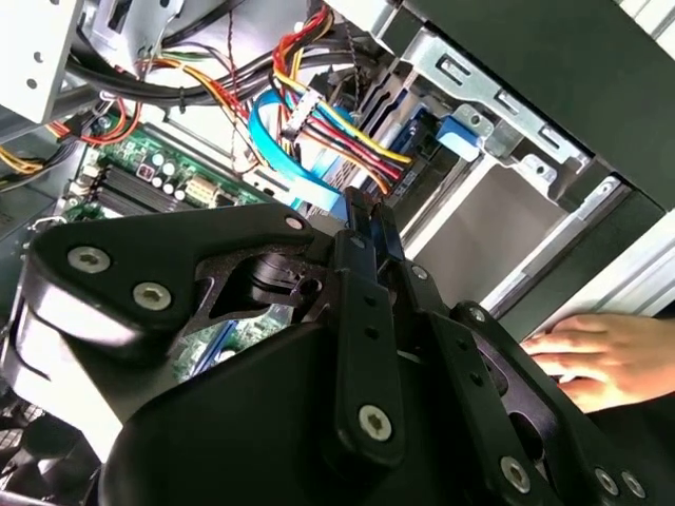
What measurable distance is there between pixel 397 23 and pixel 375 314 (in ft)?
0.32

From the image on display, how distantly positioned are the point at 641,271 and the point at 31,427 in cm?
53.6

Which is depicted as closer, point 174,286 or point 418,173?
point 174,286

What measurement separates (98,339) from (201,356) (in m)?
0.36

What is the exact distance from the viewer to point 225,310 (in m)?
0.10

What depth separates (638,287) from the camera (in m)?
0.40

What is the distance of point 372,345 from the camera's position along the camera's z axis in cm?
8.1

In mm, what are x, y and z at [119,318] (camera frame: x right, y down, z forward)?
(-34, 11, 64)

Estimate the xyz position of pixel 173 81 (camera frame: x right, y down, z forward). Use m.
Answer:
(-0.105, -0.109, 0.267)

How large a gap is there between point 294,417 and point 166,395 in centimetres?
2.0

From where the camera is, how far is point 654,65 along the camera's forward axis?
0.445 feet

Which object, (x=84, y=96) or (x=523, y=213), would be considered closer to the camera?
(x=523, y=213)

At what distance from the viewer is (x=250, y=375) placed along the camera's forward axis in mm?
71

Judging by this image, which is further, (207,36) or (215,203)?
(215,203)

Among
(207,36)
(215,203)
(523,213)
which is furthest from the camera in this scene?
(215,203)

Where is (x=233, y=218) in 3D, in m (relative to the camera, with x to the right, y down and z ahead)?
(-0.025, -0.008, 0.102)

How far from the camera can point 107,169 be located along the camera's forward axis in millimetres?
305

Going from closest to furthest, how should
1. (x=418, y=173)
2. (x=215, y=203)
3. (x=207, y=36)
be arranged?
(x=418, y=173)
(x=207, y=36)
(x=215, y=203)

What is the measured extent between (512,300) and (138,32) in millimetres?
239

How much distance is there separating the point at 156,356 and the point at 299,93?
0.348 feet

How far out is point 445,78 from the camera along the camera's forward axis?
141 mm

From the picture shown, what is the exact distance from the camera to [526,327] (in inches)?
7.46

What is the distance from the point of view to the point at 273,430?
64 millimetres
